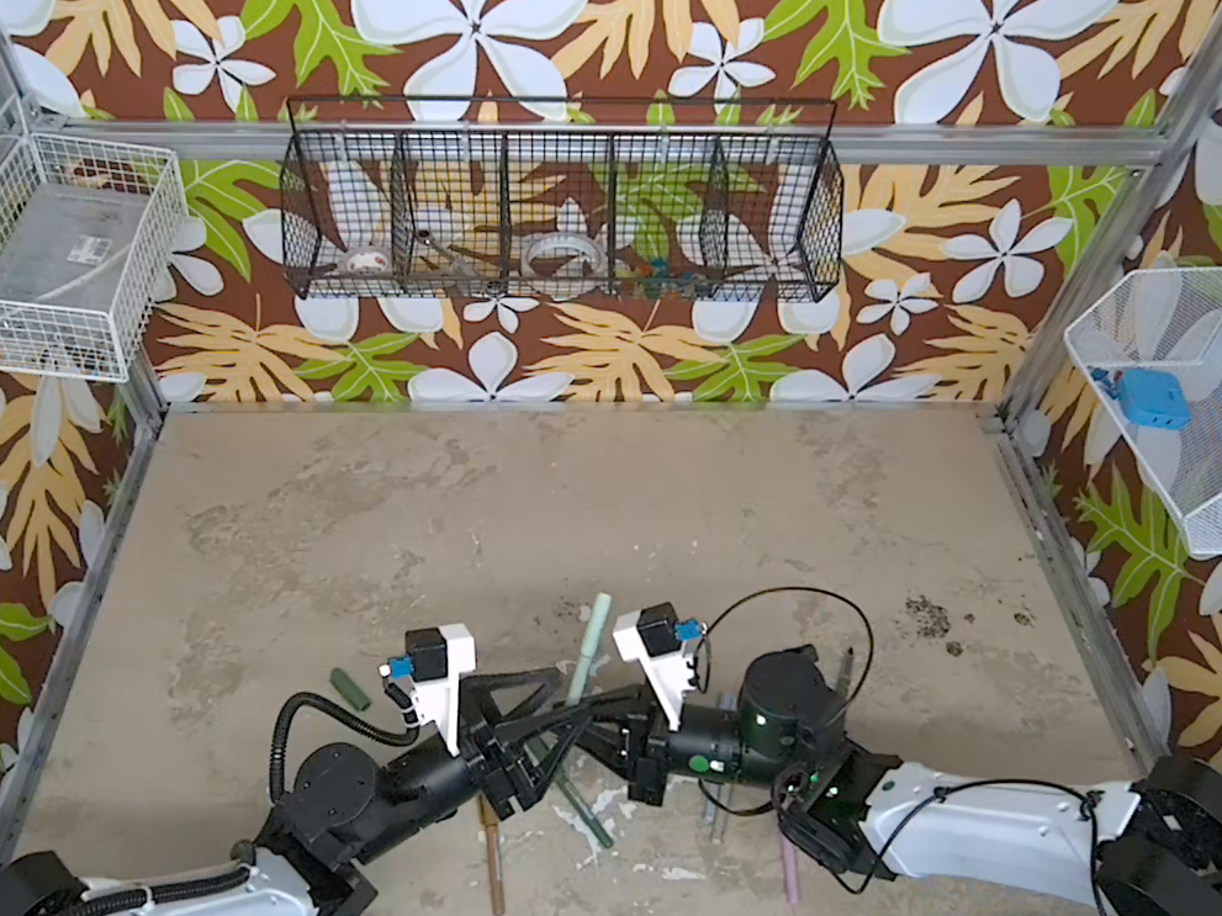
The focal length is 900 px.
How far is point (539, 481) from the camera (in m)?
1.15
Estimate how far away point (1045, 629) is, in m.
1.02
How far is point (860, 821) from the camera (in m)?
0.62
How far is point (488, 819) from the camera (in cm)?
87.3
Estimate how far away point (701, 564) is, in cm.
107.4
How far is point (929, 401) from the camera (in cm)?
126.6
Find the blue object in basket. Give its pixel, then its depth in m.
(1151, 400), 0.867 m
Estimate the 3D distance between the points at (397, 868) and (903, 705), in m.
0.54
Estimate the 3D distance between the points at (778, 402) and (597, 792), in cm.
62.6
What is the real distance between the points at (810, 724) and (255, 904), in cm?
38.4
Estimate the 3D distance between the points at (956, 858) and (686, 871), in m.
0.32
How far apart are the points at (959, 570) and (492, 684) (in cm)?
63.7
